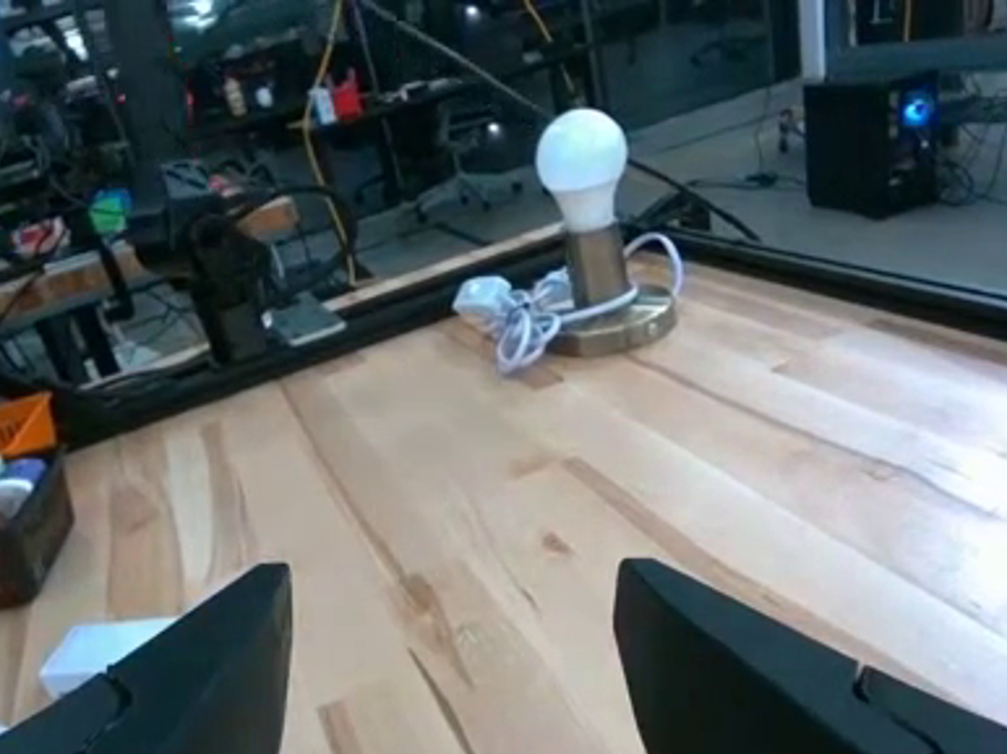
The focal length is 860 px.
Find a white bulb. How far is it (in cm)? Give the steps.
Position in the image: (585, 144)
Opposite edges: (567, 227), (591, 109)
Size in pixels = sqrt((591 - 567)^2 + (227 - 109)^2) = 120 px
Actual size ≈ 7.9 cm
Depth = focal length * actual size / size in pixels = 860 * 7.9 / 120 = 56.6 cm
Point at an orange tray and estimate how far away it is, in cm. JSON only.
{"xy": [11, 429], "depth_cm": 62.3}
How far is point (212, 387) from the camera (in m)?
0.702
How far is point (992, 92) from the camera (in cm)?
306.0
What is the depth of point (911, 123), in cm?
298.6
